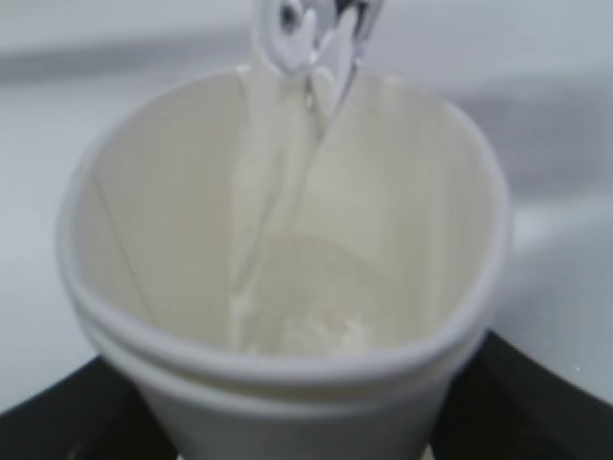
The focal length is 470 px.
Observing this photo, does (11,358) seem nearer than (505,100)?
Yes

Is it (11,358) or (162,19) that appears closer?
(11,358)

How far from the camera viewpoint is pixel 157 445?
0.271 feet

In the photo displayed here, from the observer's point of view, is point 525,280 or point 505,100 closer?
point 525,280

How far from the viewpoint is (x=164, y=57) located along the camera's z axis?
0.404 m

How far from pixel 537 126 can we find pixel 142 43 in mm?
337

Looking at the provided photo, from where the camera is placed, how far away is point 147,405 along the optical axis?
0.255 feet

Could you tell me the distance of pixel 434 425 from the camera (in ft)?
0.311

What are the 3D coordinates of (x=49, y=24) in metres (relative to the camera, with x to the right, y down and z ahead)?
(-0.259, -0.188, 0.473)

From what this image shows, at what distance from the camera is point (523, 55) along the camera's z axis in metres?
0.383

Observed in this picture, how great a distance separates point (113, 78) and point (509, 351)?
376 mm

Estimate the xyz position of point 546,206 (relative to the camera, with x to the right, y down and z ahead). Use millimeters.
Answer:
(125, -3, 248)

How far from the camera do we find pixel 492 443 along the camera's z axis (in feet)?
0.220

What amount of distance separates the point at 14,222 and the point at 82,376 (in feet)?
0.700

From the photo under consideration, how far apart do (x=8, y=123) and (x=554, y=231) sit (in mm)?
355

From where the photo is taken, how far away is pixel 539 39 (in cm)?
40.3

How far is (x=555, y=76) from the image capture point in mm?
353

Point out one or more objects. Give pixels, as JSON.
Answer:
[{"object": "cup", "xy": [287, 364]}]
